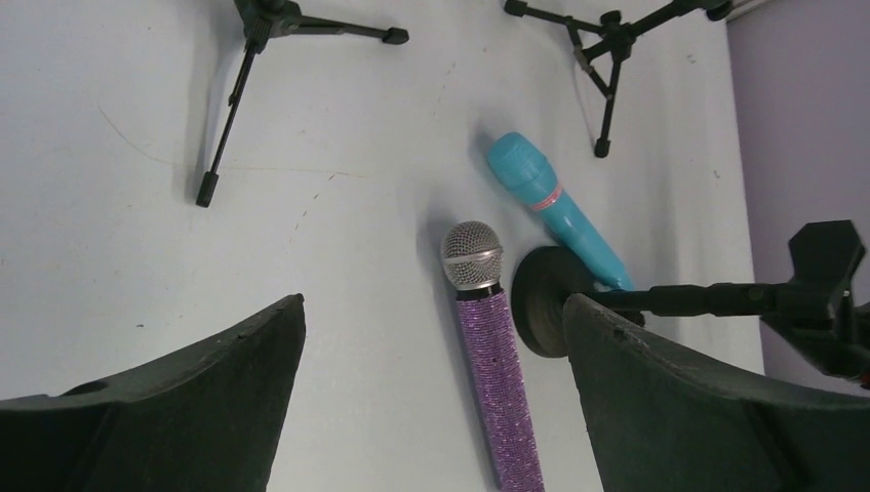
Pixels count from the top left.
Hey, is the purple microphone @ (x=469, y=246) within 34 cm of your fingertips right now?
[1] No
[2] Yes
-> [2]
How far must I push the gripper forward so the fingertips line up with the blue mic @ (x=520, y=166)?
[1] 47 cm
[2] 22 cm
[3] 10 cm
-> [2]
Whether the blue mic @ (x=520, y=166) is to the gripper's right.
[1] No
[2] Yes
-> [2]
